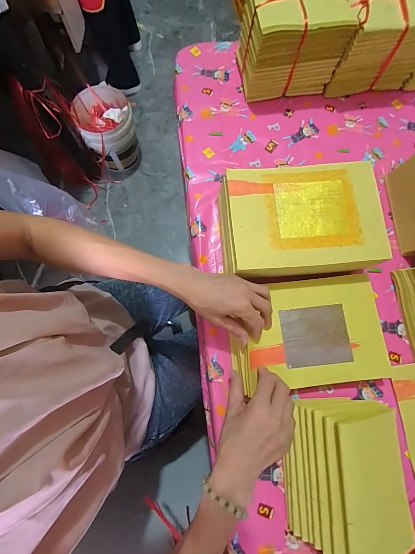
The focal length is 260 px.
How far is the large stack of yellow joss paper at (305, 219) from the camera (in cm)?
42.9
